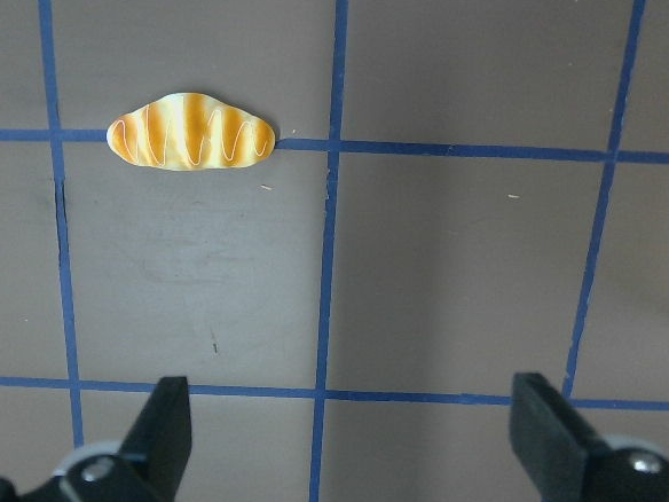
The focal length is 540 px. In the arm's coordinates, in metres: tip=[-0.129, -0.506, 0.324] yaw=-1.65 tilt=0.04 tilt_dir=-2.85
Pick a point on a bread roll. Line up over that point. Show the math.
Bread roll: at (191, 132)
Going straight down, the gripper lands at: (328, 213)
Offset right in the picture: about -0.107 m
Offset up in the picture: about 0.073 m
Picture right, in the arm's axes = (cos(yaw), sin(yaw)) = (cos(-1.65), sin(-1.65)) = (-0.079, -0.997)
Picture up, in the arm's axes = (-sin(yaw), cos(yaw)) = (0.997, -0.079)
Move = offset right * picture right + offset up * picture up = -0.107 * (-0.079, -0.997) + 0.073 * (0.997, -0.079) = (0.081, 0.101) m
Goal = tip + move = (-0.129, -0.506) + (0.081, 0.101) = (-0.048, -0.405) m
Distance to move = sqrt(0.081^2 + 0.101^2) = 0.129 m
Lined up before moving (within 0.02 m)? 0.129 >= 0.02, so no
